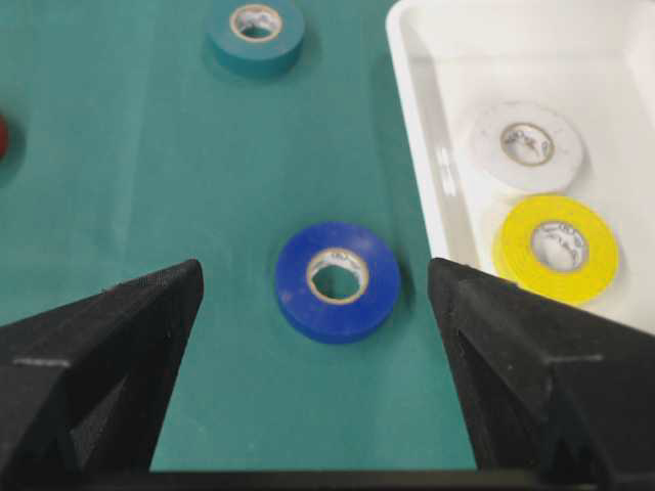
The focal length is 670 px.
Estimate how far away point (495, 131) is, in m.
0.447
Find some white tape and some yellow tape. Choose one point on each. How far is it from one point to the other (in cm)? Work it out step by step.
White tape: at (524, 143), depth ≈ 45.7 cm
Yellow tape: at (547, 227), depth ≈ 41.7 cm
Difference across the image ≈ 5.9 cm
Depth difference = 45.7 − 41.7 = 4.0 cm
Distance = √(difference across the image² + depth difference²) = √(5.9² + 4.0²) = 7.1 cm
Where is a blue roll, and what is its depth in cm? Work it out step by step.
Position in the image: (351, 248)
Opposite edges: (275, 282), (399, 282)
Size in the image = 399 − 275 = 124 px
Physical size ≈ 7.3 cm
Distance = focal length × physical size / size in the image = 670 × 7.3 / 124 = 39.4 cm
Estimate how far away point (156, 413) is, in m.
0.127
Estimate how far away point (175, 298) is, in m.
0.136
